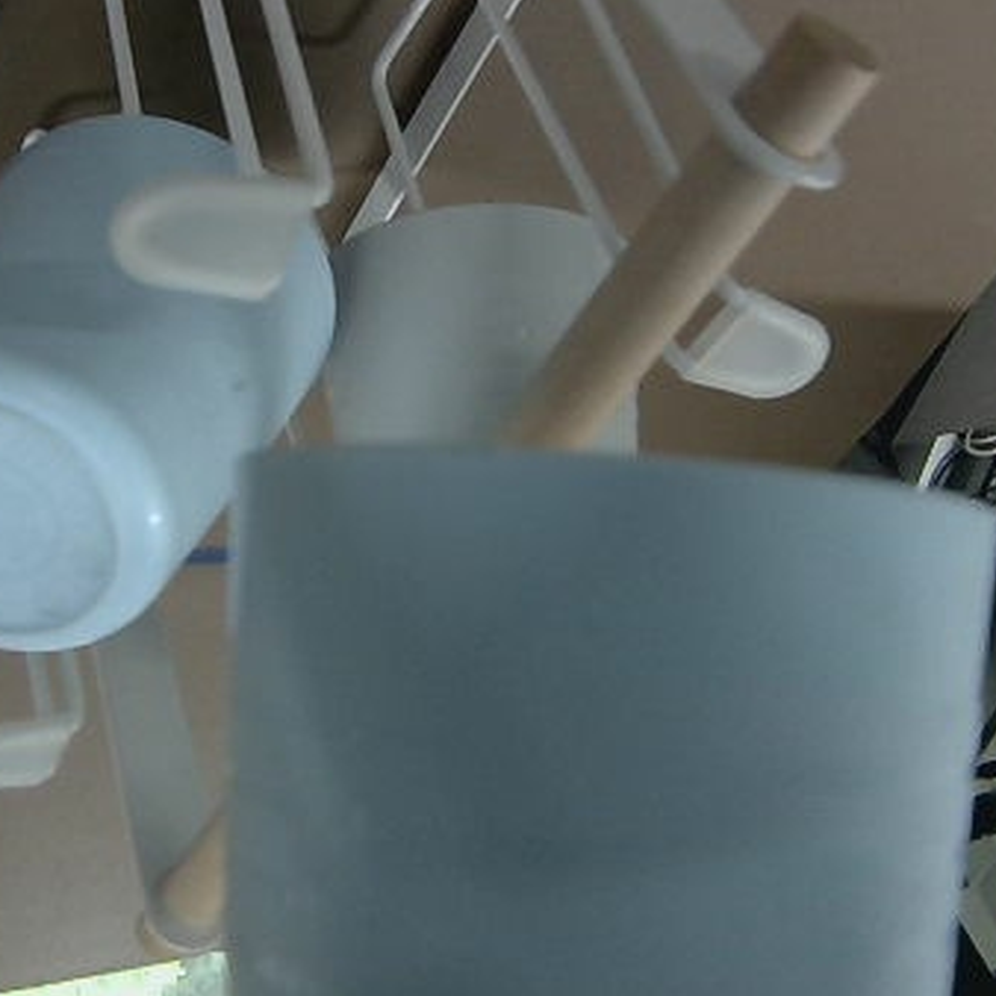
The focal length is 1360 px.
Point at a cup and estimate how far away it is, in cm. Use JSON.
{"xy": [608, 735], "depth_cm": 10.2}
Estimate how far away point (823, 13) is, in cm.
40.6
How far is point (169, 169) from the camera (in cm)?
24.4
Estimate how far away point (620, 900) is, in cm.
10.3
